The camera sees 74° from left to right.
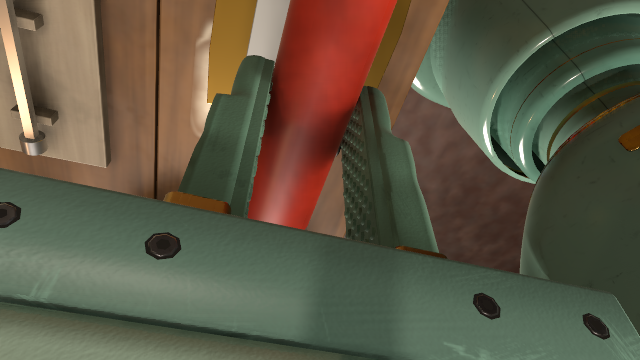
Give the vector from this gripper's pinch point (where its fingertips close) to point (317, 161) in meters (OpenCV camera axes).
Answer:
(0.003, 0.023, -0.007)

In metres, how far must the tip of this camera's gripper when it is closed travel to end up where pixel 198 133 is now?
0.247

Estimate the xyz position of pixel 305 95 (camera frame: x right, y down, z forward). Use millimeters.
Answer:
(-4, -25, 126)

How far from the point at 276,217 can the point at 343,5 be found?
0.263 feet

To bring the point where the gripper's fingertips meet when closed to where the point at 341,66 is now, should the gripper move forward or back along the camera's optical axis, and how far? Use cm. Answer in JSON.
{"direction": "back", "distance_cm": 3.0}

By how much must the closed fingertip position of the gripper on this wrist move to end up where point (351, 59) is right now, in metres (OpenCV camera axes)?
(0.013, -0.004, -0.031)

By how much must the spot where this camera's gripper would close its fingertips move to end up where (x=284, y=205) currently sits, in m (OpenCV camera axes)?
(-0.009, 0.039, 0.004)

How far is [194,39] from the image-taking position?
318mm

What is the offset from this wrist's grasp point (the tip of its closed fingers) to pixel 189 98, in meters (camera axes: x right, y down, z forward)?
(-0.104, -0.038, 0.201)

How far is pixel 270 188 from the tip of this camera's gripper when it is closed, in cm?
3.5

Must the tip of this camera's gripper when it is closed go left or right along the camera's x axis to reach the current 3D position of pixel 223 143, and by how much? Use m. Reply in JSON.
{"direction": "left", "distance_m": 0.019}

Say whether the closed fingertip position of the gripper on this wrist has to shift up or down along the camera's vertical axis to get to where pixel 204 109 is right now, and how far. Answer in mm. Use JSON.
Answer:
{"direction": "up", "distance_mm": 30}

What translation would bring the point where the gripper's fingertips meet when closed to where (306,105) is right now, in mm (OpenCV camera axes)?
(0, 7, -22)

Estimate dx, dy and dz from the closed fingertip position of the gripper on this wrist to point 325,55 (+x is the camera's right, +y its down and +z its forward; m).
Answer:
(0.005, -0.005, -0.033)

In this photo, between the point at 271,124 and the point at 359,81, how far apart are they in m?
0.032

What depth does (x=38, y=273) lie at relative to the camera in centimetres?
5.1

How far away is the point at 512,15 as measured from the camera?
0.621 meters

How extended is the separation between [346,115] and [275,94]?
0.077 ft

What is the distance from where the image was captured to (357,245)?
2.74 inches

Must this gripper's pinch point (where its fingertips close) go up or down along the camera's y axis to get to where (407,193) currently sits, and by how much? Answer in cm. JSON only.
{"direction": "down", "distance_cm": 3.3}
